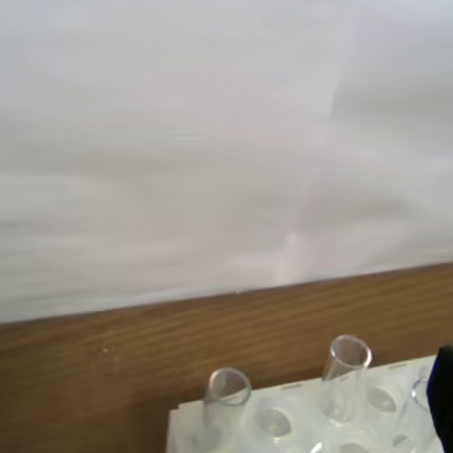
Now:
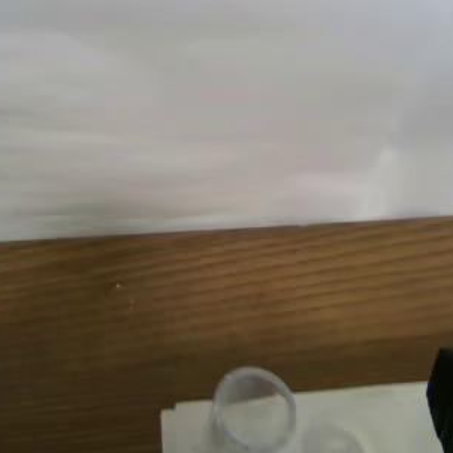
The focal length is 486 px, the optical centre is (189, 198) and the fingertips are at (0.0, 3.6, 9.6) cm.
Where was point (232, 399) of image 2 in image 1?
[216, 389]
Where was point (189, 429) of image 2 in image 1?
[188, 419]
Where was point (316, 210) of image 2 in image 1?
[246, 280]
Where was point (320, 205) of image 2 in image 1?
[248, 276]
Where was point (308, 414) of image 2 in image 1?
[256, 400]
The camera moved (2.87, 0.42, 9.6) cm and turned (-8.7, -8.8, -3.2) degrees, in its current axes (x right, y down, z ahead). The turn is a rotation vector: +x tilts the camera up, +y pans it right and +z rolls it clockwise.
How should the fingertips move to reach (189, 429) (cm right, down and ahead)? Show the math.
In image 1: (188, 419)
Lens distortion: small
Corrected for the turn = (188, 419) rotated by (8.7, 8.8, 3.2) degrees = (251, 338)
Disparity in y = 338 - 429 = -91 px
Pixels from centre = 338 - 198 = 140 px
Depth = (focal length × move down - pixels from centre × move ahead) / disparity = (486 × 0.42 - 140 × 9.6) / (-91) = (204.12 - 1344) / (-91) = -1139.88 / (-91) = 12.5 cm
Right of the camera = (x - centre x) × depth / focal length = (189 - 189) × 12.5 / 486 = 0.0 cm
Down from the camera = (y - centre y) × depth / focal length = (429 - 198) × 12.5 / 486 = 5.9 cm
From the fingertips = (right, down, depth) - fingertips = (0.0, 5.9, 12.5) - (0.0, 3.6, 9.6) = (0.0, 2.3, 2.9) cm
Between the fingers? no
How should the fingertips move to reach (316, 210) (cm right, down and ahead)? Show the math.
In image 1: (246, 280)
Lens distortion: small
Corrected for the turn = (246, 280) rotated by (8.7, 8.8, 3.2) degrees = (320, 212)
Disparity in x = 320 - 316 = 4 px, too small to triangulate
Estimated depth ≈ 29.6 cm
Right of the camera = (x - centre x) × depth / focal length = (316 - 189) × 29.6 / 486 = 7.7 cm
Down from the camera = (y - centre y) × depth / focal length = (210 - 198) × 29.6 / 486 = 0.7 cm
From the fingertips = (right, down, depth) - fingertips = (7.7, 0.7, 29.6) - (0.0, 3.6, 9.6) = (7.7, -2.9, 20.0) cm
Between the fingers? no
